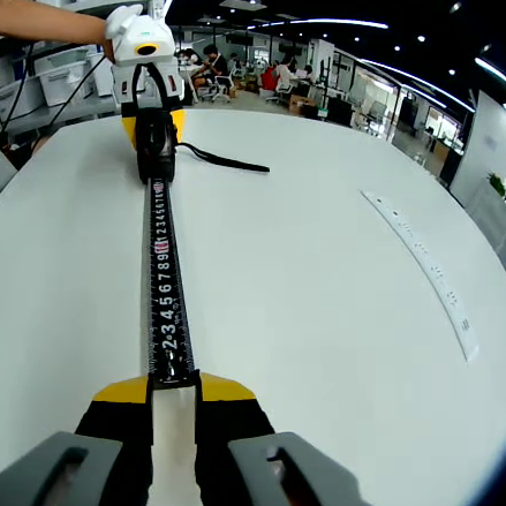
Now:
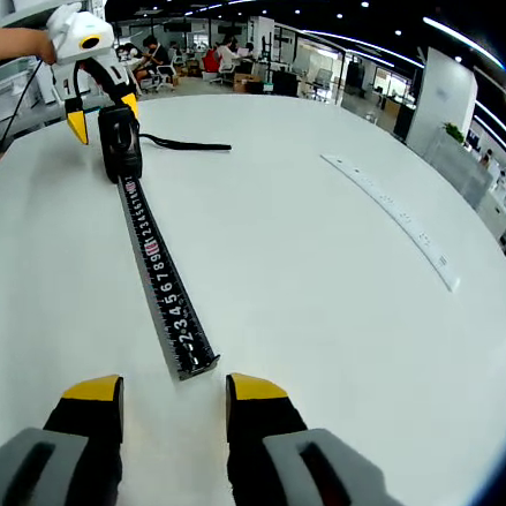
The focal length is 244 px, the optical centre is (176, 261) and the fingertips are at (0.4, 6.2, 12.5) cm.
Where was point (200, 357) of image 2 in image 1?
[178, 368]
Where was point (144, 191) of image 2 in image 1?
[171, 195]
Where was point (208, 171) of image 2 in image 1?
[242, 189]
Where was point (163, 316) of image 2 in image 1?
[152, 316]
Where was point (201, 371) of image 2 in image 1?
[176, 385]
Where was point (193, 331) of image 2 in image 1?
[179, 339]
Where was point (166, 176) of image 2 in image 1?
[200, 188]
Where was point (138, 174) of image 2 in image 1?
[169, 178]
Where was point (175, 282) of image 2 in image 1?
[175, 286]
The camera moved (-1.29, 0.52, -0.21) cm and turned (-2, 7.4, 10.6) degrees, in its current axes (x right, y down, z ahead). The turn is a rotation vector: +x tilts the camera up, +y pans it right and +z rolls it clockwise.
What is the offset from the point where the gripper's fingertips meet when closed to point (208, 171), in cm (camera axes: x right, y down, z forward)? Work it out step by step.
Match in image 1: (242, 189)
Lens distortion: too large to triangulate
Depth ≈ 28.5 cm
Right of the camera ≈ 3.9 cm
Down from the camera ≈ -11.2 cm
Offset = (right, down, depth) − fingertips = (3.9, -11.2, 28.5) − (0.4, 6.2, 12.5) = (3.5, -17.4, 16.0) cm
If I closed now, would that point be between the fingertips? no
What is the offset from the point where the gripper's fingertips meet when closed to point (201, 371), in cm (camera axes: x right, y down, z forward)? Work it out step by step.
Match in image 1: (176, 385)
Lens distortion: too large to triangulate
Depth ≈ 13.3 cm
Right of the camera ≈ 1.4 cm
Down from the camera ≈ 6.5 cm
Offset = (right, down, depth) − fingertips = (1.4, 6.5, 13.3) − (0.4, 6.2, 12.5) = (1.0, 0.3, 0.8) cm
If I closed now, would that point be between the fingertips? maybe
